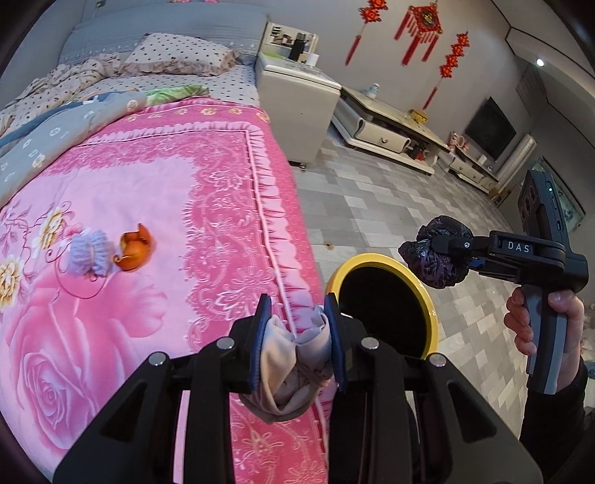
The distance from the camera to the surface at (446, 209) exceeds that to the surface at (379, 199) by 41 cm.
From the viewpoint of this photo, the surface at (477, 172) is 298 cm away.
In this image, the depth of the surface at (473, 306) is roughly 120 cm.
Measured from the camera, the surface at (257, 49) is 131 cm away.
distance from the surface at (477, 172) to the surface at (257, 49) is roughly 387 cm
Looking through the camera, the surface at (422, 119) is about 218 cm away.
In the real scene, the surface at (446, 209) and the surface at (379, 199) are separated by 101 cm, point to point.
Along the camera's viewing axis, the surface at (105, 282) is 23 cm out.
